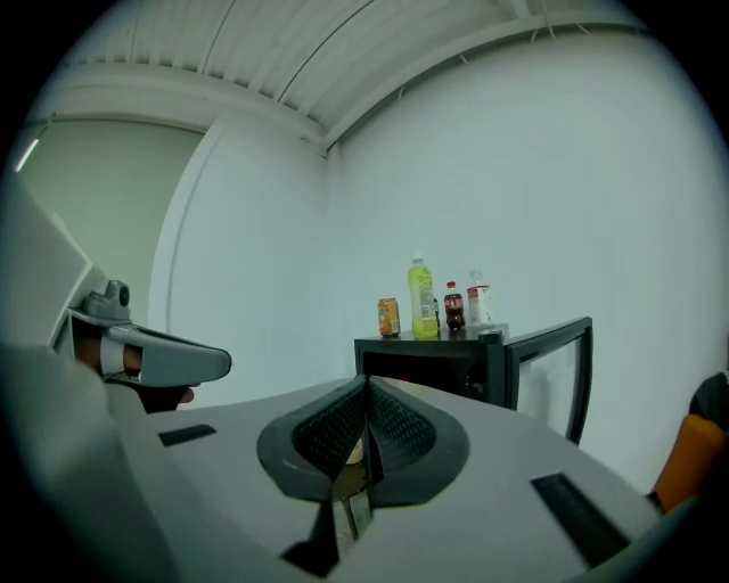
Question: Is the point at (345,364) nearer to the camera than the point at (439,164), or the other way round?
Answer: In the depth comparison of the point at (439,164) and the point at (345,364), the closer one is the point at (439,164).

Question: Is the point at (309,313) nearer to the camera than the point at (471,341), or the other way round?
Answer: In the depth comparison of the point at (471,341) and the point at (309,313), the closer one is the point at (471,341).

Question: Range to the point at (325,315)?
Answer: The distance between the lens and the point at (325,315) is 1130 millimeters.

